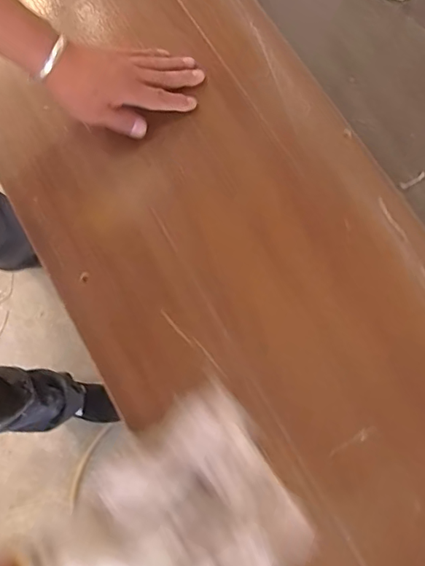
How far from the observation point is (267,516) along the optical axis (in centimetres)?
44.9

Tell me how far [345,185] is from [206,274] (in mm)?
186

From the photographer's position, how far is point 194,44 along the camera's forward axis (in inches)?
22.91

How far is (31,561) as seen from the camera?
0.423 metres

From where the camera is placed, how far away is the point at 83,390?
3.712ft

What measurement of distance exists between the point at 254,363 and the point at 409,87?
464 millimetres

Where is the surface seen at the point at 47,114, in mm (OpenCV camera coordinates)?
(-192, -197, 557)

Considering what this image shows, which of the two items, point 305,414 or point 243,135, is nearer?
point 305,414

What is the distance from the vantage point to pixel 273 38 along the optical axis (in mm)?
572

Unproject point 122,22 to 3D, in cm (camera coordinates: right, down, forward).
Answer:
(-10.9, -31.9, 58.1)

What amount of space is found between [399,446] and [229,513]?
17.8cm

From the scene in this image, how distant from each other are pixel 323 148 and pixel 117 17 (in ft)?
0.980

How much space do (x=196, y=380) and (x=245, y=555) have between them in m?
0.160

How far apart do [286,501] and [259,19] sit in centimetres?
53.6

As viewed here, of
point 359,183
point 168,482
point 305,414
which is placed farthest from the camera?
point 359,183

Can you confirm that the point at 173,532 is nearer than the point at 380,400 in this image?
Yes

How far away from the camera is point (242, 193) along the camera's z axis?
540 mm

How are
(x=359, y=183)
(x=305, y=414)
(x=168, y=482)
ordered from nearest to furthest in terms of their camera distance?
(x=168, y=482) < (x=305, y=414) < (x=359, y=183)

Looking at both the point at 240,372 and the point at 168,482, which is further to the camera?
the point at 240,372

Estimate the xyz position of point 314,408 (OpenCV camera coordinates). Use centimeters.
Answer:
(10.3, 12.5, 48.9)

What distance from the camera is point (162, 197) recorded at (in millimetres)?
539

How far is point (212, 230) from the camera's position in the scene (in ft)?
1.742

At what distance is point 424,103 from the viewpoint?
2.199 ft
